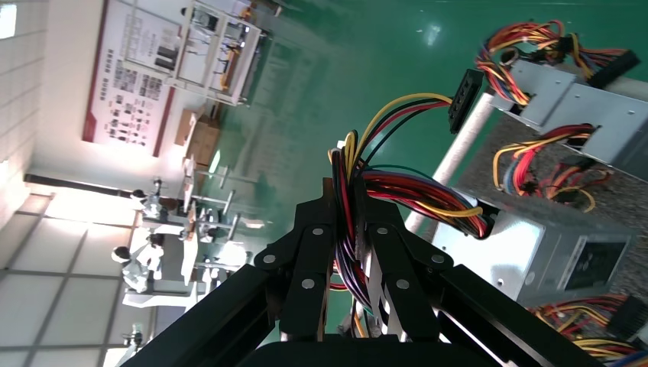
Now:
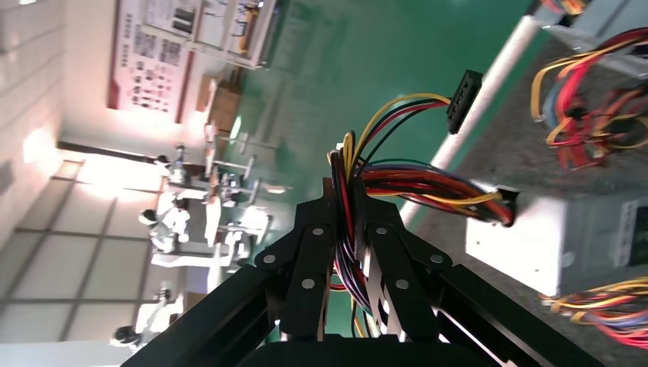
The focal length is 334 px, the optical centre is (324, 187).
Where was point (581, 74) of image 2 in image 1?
[530, 156]
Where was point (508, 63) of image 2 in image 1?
[472, 131]
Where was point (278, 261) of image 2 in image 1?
on the gripper
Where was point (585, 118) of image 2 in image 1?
[537, 191]
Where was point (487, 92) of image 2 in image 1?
[455, 156]
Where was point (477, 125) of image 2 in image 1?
[448, 182]
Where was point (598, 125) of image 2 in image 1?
[548, 195]
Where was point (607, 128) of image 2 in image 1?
[555, 197]
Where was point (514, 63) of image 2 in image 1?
[478, 131]
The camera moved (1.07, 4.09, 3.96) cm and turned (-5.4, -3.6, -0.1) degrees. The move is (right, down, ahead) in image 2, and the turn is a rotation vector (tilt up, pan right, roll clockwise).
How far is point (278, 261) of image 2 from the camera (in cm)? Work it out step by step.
In image 1: it moves with the camera, so can't triangulate
Depth ≈ 10.8 cm
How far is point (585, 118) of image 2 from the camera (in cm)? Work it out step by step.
In image 1: (537, 191)
Lens distortion: small
Corrected for the turn = (537, 191) rotated by (5.4, 3.6, 0.1) degrees = (569, 159)
Shift in y = 159 - 118 = 41 px
Pixels from centre = 159 - 187 = -28 px
Depth = (focal length * move down - pixels from centre * move ahead) / shift = (334 * 4.09 - (-28) * 3.96) / 41 = (1366.06 - (-110.88)) / 41 = 1476.94 / 41 = 36.0 cm
